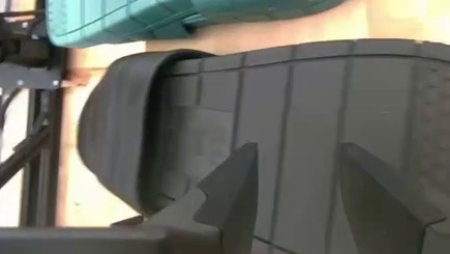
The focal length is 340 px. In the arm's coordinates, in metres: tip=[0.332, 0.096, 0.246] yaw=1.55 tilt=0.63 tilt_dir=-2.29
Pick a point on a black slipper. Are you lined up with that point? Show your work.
Black slipper: pixel (304, 123)
Where the gripper would land if lowered vertically: (348, 139)
Gap right in the image ≈ -0.022 m
Gap up in the image ≈ 0.006 m
Image right, in the arm's axes = (cos(yaw), sin(yaw)) = (cos(1.55), sin(1.55)) = (0.021, 1.000)
Image up, in the arm's axes = (-sin(yaw), cos(yaw)) = (-1.000, 0.021)
Move = gap right * image right + gap up * image up = -0.022 * (0.021, 1.000) + 0.006 * (-1.000, 0.021) = (-0.006, -0.022) m
Target = tip + move = (0.332, 0.096) + (-0.006, -0.022) = (0.326, 0.074) m
Length of the move = sqrt((-0.006)^2 + (-0.022)^2) = 0.023 m
Lined up (within 0.02 m)? 0.023 >= 0.02, so no
